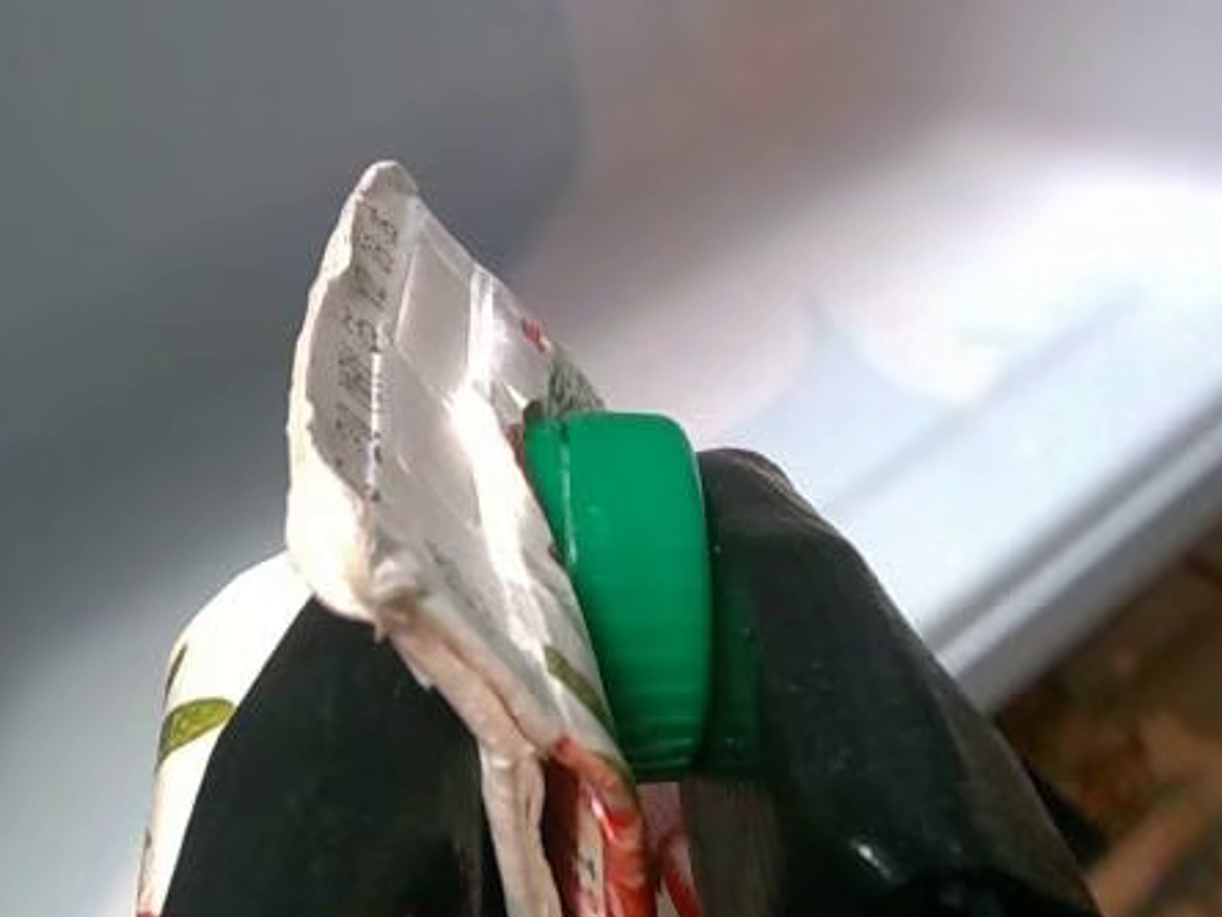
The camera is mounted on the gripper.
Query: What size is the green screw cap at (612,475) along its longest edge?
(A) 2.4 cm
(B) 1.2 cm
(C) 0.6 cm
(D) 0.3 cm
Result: (A)
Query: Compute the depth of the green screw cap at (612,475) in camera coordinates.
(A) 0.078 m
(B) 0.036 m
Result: (A)
